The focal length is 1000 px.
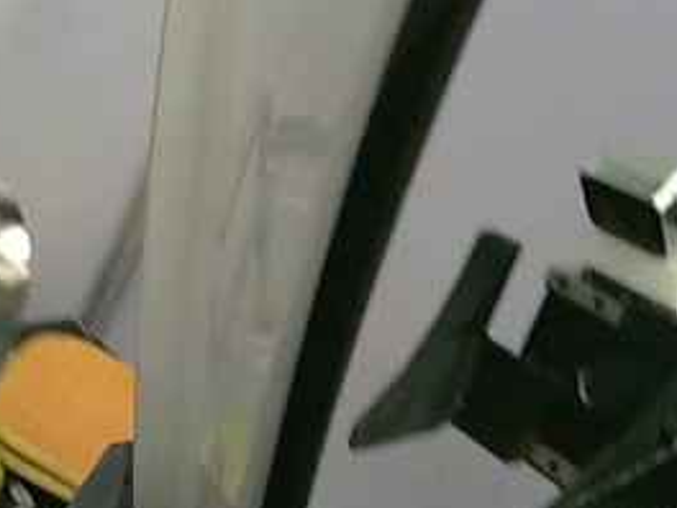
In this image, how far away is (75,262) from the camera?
3.529 feet

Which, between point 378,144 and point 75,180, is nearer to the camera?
point 378,144

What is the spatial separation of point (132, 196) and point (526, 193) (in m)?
0.430

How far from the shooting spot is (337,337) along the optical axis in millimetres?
64

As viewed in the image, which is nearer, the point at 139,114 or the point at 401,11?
the point at 401,11

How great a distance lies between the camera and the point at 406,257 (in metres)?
0.957

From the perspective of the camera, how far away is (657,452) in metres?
0.413

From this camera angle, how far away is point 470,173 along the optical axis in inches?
36.28

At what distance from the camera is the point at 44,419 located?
881 millimetres

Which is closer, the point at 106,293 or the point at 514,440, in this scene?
the point at 514,440

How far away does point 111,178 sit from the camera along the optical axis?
103.7cm

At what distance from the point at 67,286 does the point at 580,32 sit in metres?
0.587

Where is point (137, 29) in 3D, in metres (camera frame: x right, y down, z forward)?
(-0.188, -0.208, 0.927)

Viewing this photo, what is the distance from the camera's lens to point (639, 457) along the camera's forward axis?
41.4cm

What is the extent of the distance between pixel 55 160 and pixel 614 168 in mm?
637

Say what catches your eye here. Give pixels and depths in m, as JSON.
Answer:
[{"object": "orange wicker plate", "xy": [67, 414], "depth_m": 0.905}]

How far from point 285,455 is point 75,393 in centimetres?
91.2

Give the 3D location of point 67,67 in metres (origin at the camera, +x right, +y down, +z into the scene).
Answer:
(-0.242, -0.166, 0.883)
